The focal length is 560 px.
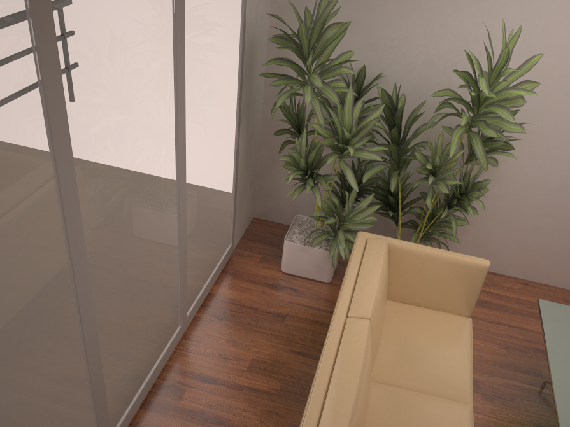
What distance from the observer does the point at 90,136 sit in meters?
2.16

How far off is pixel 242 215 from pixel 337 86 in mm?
1436

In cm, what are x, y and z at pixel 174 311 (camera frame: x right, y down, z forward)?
(-70, 62, 353)

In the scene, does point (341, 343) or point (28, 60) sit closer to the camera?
point (28, 60)

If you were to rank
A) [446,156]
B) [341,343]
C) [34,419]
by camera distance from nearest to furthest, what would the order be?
[34,419]
[341,343]
[446,156]

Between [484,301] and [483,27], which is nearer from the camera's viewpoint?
[483,27]

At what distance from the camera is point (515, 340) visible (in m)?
4.09

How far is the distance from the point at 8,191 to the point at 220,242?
2.50m

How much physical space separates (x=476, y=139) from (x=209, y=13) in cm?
174

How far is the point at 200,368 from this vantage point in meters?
3.57

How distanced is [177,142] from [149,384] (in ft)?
4.80

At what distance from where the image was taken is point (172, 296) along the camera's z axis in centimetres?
344

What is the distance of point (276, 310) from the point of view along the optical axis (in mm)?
4118

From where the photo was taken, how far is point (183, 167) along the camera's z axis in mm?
3158

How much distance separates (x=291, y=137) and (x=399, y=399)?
1957 millimetres

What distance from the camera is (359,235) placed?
11.9 ft

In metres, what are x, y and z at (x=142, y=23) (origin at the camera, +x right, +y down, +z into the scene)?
(-0.58, -0.78, 2.39)

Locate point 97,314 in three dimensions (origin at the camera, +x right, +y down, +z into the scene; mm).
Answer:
(-841, 451, 2502)

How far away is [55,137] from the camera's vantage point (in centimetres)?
194

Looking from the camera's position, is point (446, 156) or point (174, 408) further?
point (446, 156)

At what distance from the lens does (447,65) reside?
4091 mm

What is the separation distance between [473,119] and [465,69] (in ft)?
2.17

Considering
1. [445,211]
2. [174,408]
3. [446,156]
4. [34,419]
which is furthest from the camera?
[445,211]
